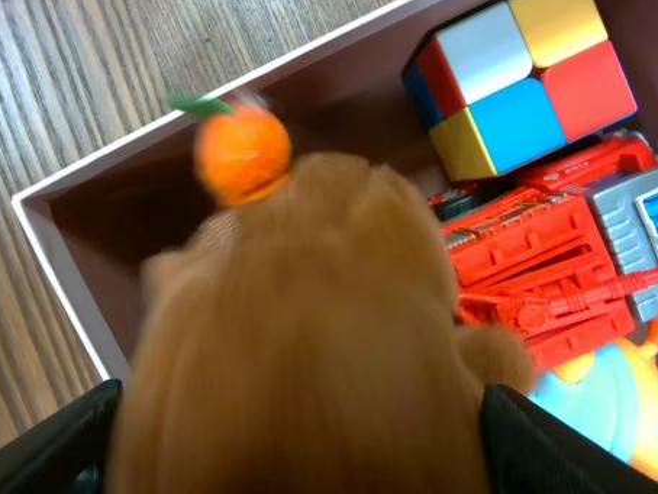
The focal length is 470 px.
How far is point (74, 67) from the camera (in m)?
0.198
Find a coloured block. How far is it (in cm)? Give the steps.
Location: (554, 10)
Edge pixels: (522, 33), (593, 3)
Size in pixels = √((593 − 522)² + (33 − 3)²) = 77 px
Actual size ≈ 2.4 cm
Depth = focal length × actual size ÷ size in pixels = 470 × 2.4 ÷ 77 = 14.6 cm
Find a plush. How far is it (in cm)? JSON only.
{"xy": [313, 377], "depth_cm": 8.3}
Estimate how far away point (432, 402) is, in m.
0.085
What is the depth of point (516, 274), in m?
0.133
